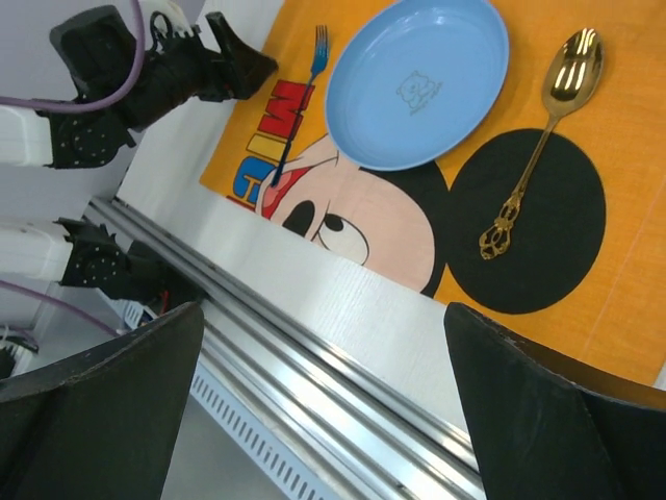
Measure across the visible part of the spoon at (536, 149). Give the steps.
Real size ~ 20.4 cm
Endpoints: (483, 257), (596, 31)
Size in pixels = sqrt((596 - 483)**2 + (257 - 31)**2) = 253 px
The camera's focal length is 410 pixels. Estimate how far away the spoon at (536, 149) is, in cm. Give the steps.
Depth = focal length * real size / size in pixels = 410 * 20.4 / 253 = 33.1 cm
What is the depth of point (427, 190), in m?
0.404
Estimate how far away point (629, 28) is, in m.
0.337
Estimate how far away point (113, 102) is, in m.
0.425
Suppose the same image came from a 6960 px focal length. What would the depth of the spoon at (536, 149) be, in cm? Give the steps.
Depth = focal length * real size / size in pixels = 6960 * 20.4 / 253 = 561.2 cm
